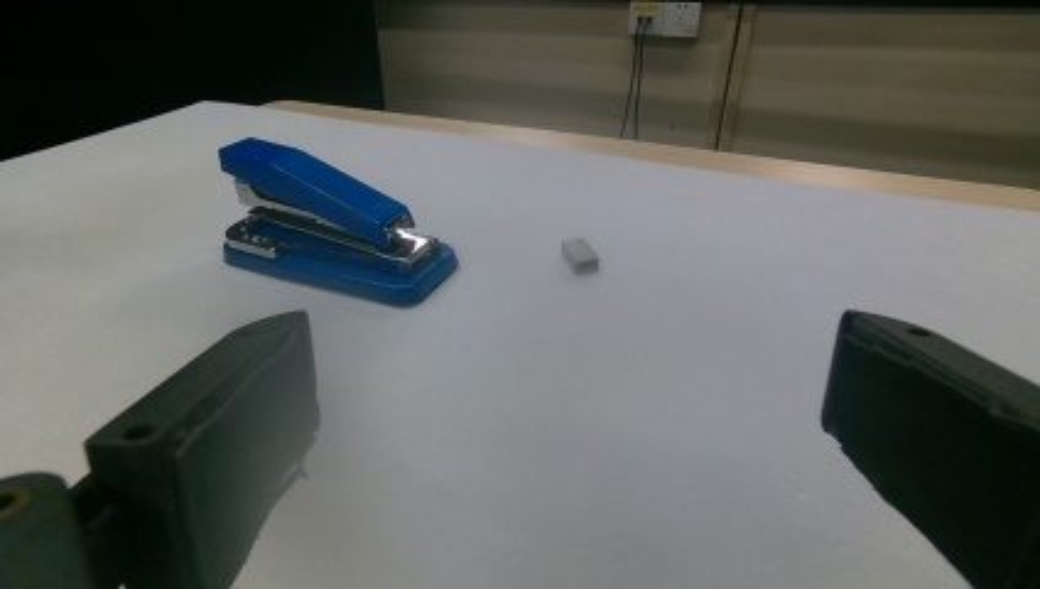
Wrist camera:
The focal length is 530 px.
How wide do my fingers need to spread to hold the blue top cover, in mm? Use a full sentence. Edge to edge, the blue top cover spans 26 mm.
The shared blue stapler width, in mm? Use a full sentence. For the shared blue stapler, the width is 58 mm.
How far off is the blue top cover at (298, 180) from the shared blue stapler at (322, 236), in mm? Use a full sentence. A straight line from the shared blue stapler at (322, 236) to the blue top cover at (298, 180) would be 31 mm long.
